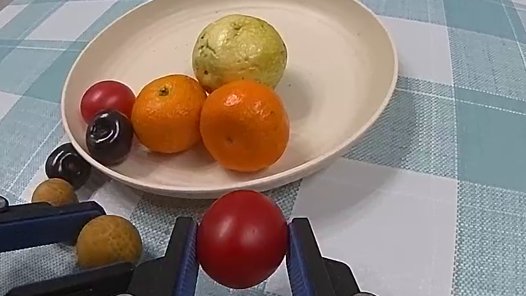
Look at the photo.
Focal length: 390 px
A robot ignoring depth compares the image sizes of the mandarin located at (246, 123) and the red tomato located at (242, 234). Would it underestimate or overestimate the true size of the mandarin located at (246, 123) relative to the red tomato located at (242, 234)?
Underestimate.
To get the red tomato located at (242, 234) sharp after focusing on the mandarin located at (246, 123), would the focus have to move farther out?
No.
Which is safer from a crop that removes the bottom part of the photo, the red tomato located at (242, 234) or the mandarin located at (246, 123)?
The mandarin.
Ranking the objects by how close they appear to the image's bottom edge, closest first, does the mandarin located at (246, 123) rank above the red tomato located at (242, 234)?
No.
